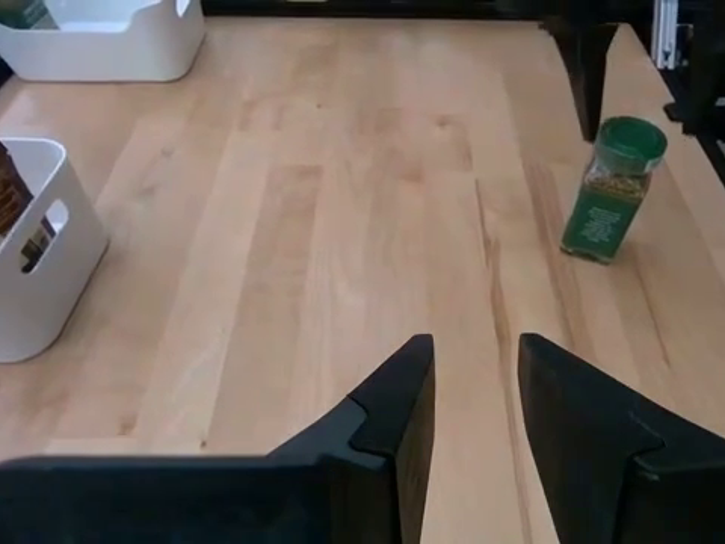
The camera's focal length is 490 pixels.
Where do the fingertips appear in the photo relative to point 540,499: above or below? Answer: In the photo, the fingertips are above point 540,499.
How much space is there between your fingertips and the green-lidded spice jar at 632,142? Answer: I'd put it at 26.5 centimeters.
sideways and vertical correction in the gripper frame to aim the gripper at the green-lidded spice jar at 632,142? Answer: Move 12.3 centimeters right and 3.0 centimeters up.
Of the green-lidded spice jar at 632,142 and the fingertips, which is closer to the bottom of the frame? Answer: The fingertips are nearer the bottom of the frame than the green-lidded spice jar at 632,142.
